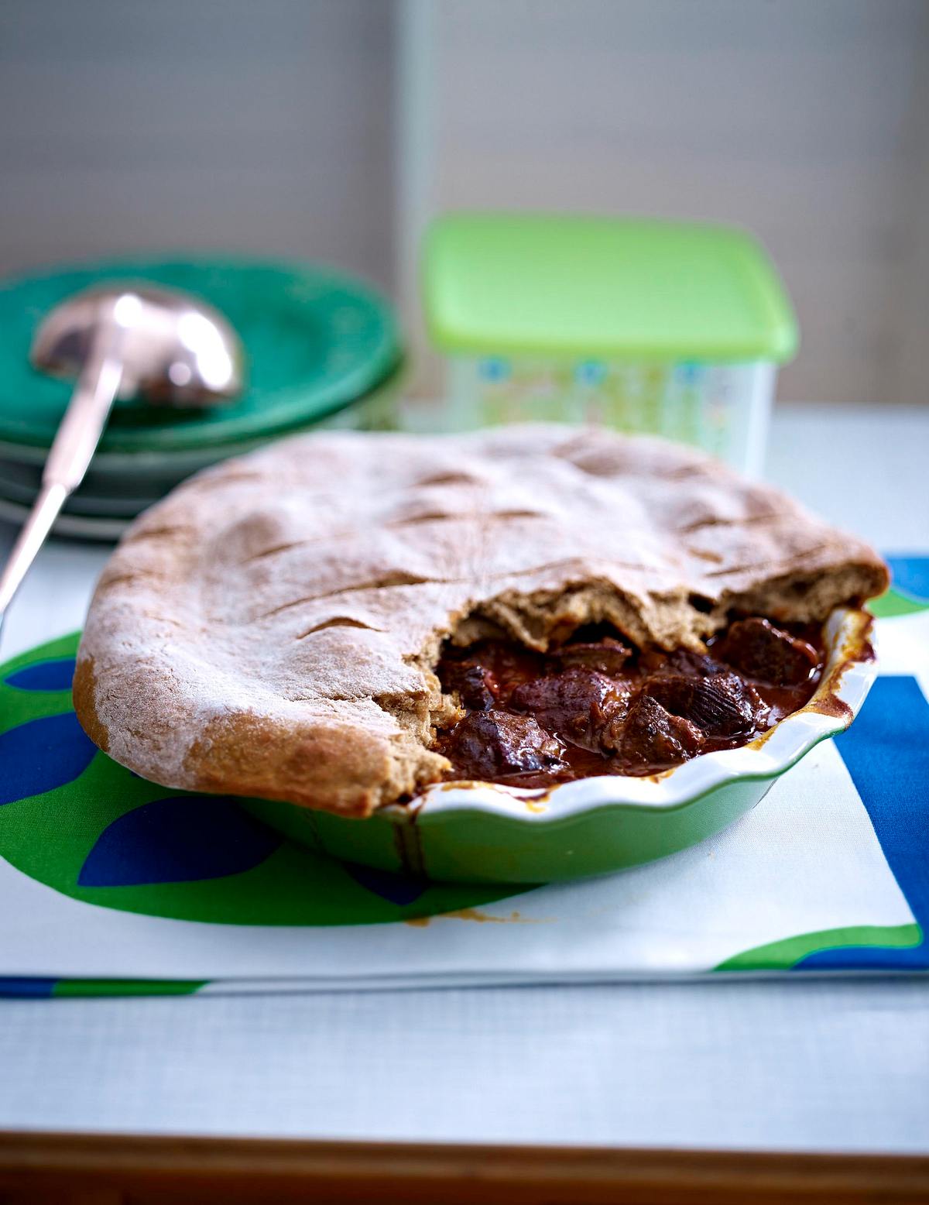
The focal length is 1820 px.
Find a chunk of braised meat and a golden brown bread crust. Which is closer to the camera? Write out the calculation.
Chunk of braised meat: at (500, 745), depth ≈ 58.8 cm
Golden brown bread crust: at (400, 570), depth ≈ 65.2 cm
Depths: 58.8 < 65.2
Closer to the camera: chunk of braised meat
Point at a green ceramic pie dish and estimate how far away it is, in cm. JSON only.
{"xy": [591, 808], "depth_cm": 54.3}
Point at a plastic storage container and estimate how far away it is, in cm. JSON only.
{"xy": [608, 325], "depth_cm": 85.4}
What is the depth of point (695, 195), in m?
1.156
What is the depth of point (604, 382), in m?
0.857
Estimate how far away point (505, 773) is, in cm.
58.4
